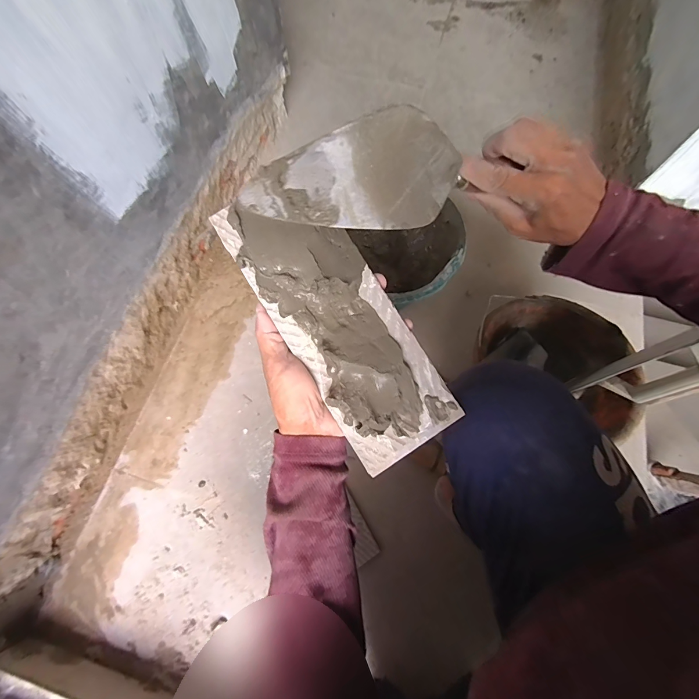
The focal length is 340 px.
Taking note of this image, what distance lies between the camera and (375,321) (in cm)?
29.0

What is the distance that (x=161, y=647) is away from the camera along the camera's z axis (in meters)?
0.542

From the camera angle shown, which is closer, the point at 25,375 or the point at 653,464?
the point at 25,375

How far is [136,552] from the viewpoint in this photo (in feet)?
1.957

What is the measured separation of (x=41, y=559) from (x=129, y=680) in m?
0.230

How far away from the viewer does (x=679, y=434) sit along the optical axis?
0.812 metres

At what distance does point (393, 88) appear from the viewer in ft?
3.124

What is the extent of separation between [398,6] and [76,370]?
1.400 metres

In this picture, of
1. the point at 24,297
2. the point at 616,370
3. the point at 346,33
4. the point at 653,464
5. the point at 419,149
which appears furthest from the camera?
the point at 346,33

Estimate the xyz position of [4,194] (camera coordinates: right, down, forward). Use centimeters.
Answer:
(-36.1, -16.3, 34.3)

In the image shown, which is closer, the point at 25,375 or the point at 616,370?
the point at 25,375

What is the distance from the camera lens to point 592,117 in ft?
2.946

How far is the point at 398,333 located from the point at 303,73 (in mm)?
1091

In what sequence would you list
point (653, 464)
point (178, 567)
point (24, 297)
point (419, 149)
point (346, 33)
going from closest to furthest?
point (419, 149)
point (24, 297)
point (178, 567)
point (653, 464)
point (346, 33)

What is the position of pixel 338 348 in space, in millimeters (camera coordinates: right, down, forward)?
(-9, -2, 278)

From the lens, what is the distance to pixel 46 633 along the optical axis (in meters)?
0.563

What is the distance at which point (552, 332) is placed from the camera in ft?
2.021

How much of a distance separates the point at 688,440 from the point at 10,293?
1.263 metres

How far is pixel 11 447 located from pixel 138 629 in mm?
347

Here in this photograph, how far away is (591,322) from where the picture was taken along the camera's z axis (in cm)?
57.1

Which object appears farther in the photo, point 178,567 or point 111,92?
point 178,567

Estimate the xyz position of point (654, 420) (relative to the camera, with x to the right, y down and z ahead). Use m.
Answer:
(0.700, 0.161, 0.815)

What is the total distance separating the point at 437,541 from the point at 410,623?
0.425 feet
